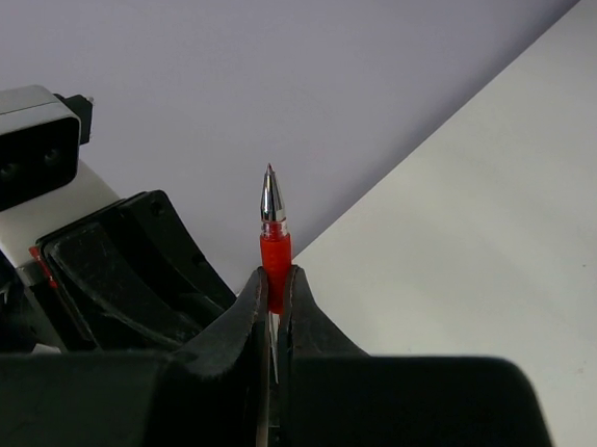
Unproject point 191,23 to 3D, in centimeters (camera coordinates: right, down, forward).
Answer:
(-12.7, -23.8, 48.6)

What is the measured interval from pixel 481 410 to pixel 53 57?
0.57 m

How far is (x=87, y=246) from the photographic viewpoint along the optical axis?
16.7 cm

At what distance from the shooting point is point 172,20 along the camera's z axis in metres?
0.48

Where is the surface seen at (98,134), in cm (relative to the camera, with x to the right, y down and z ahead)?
(-25.9, -11.5, 52.8)

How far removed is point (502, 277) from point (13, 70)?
57.9 cm

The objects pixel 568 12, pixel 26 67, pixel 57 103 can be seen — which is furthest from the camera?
pixel 568 12

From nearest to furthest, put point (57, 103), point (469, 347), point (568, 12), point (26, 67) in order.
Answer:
1. point (57, 103)
2. point (469, 347)
3. point (26, 67)
4. point (568, 12)

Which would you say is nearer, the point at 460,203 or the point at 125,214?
the point at 125,214

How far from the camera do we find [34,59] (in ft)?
1.53

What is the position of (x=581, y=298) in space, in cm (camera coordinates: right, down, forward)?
(23.6, 6.3, 34.0)

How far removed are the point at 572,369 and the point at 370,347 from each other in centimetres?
19.2

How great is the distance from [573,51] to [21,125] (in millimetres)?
594

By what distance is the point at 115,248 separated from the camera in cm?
17.4

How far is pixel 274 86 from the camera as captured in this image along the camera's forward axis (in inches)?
21.53

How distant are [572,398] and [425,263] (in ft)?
0.64

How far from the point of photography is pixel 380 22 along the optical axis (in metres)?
0.53

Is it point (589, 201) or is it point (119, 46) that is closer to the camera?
point (589, 201)

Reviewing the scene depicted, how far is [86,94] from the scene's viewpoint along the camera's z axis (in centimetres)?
50.0

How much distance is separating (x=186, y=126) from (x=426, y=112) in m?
0.35

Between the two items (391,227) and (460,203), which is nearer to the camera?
(460,203)

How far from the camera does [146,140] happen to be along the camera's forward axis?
54.8cm

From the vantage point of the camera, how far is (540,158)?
44.7cm
